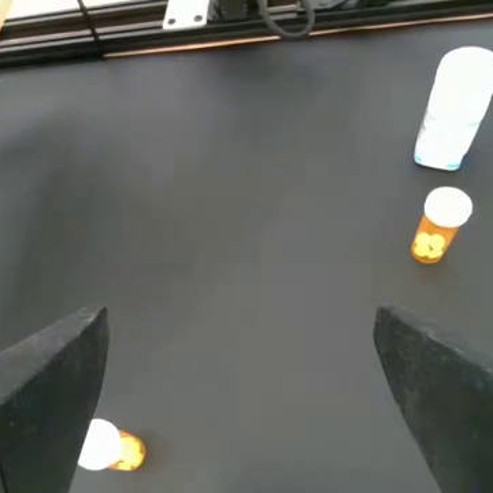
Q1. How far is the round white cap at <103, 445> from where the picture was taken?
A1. around 0.252 meters

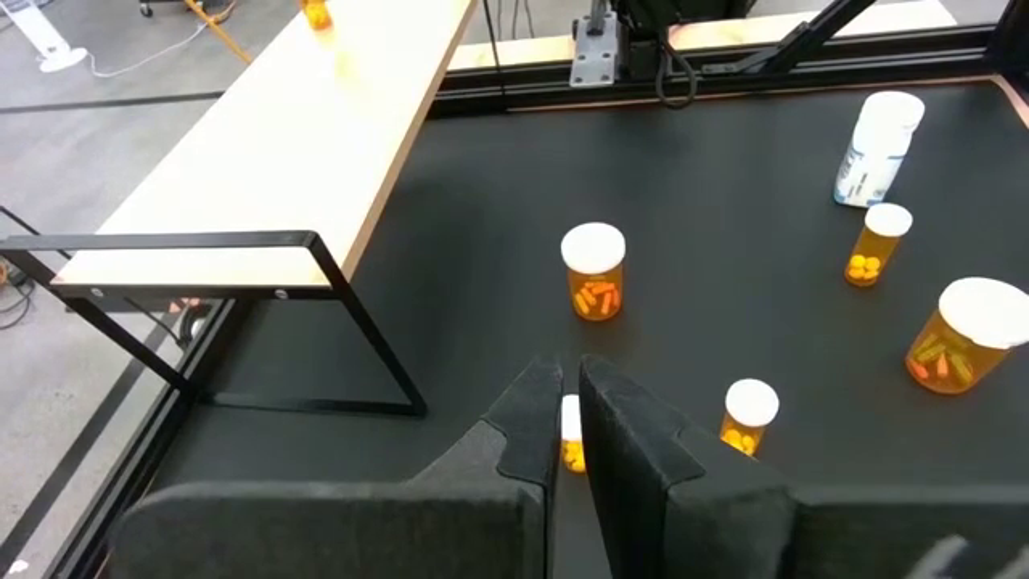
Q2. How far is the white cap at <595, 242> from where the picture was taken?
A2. around 0.377 meters

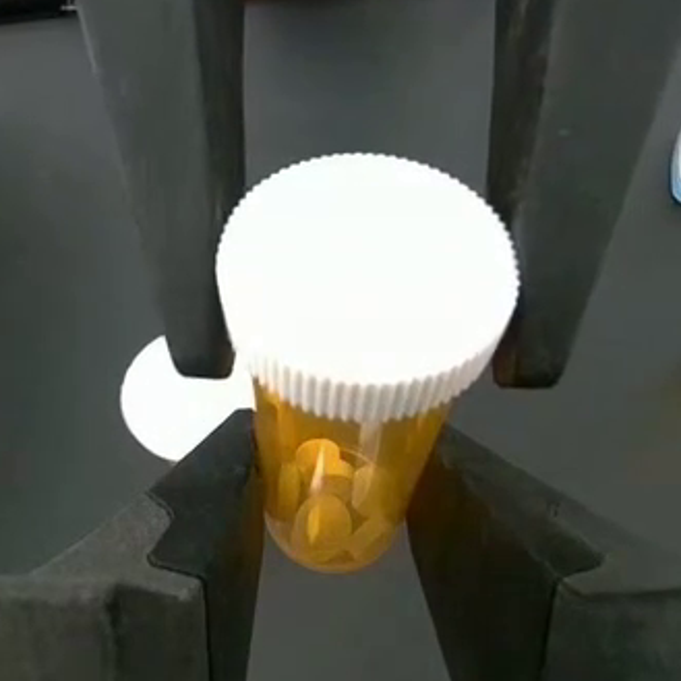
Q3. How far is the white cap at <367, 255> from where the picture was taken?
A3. around 0.060 meters

